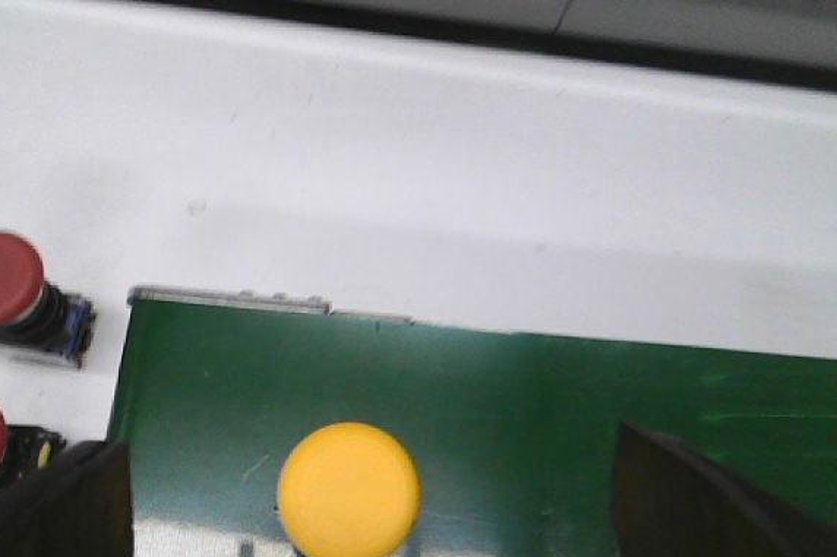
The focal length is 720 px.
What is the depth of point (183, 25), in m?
0.405
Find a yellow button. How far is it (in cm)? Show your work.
Pixel: (347, 486)
Edge pixels: (278, 495), (419, 495)
Apparent size = 419 - 278 = 141 px
Real size ≈ 3.8 cm
Depth = focal length · real size / apparent size = 720 · 3.8 / 141 = 19.4 cm
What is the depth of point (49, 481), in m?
0.087
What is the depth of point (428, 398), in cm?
27.4
